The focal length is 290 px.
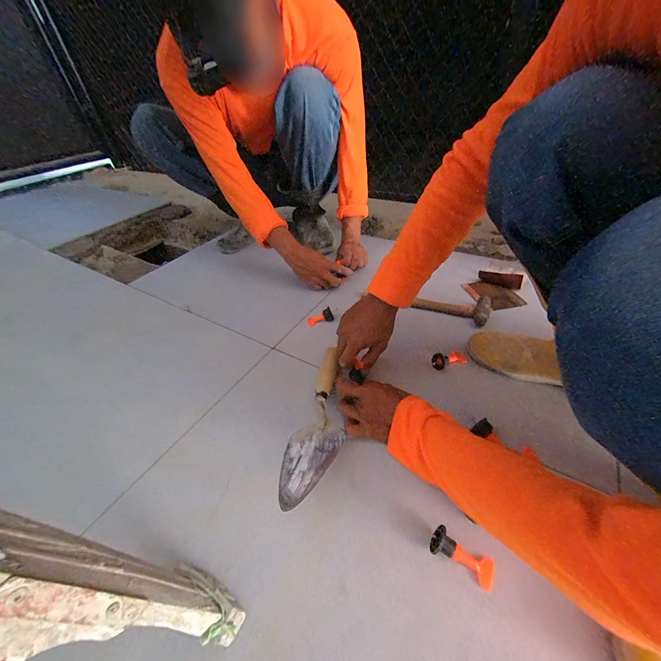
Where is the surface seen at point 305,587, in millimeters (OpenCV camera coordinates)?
(-30, 301, 344)

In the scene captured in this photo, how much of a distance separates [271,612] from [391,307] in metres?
0.428

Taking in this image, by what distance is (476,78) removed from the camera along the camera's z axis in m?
0.888

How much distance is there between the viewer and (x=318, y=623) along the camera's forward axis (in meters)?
0.321

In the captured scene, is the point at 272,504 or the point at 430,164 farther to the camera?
the point at 430,164

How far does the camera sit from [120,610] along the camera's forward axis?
0.216 metres

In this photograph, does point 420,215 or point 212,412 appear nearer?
point 420,215

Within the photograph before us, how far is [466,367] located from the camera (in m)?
0.571

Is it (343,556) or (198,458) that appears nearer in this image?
(343,556)

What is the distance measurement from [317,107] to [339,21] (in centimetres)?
17.6

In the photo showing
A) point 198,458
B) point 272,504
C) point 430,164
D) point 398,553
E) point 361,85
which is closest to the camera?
point 398,553

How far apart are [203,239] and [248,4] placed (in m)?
0.996

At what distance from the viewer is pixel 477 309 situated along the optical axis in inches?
26.29

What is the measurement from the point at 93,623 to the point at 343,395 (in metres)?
0.350

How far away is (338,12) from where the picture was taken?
0.642 metres

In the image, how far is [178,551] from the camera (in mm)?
378

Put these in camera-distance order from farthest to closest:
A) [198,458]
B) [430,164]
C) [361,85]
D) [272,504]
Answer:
1. [430,164]
2. [361,85]
3. [198,458]
4. [272,504]

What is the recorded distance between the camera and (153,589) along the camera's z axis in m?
0.250

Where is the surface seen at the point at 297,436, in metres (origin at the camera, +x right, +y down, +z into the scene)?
(-0.055, 0.172, 0.478)

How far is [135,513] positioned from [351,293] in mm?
603

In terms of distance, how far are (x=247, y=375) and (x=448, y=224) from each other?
45.1 centimetres

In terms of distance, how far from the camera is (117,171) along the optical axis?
221.7 cm

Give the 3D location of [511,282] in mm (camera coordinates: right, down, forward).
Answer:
(449, -120, 728)
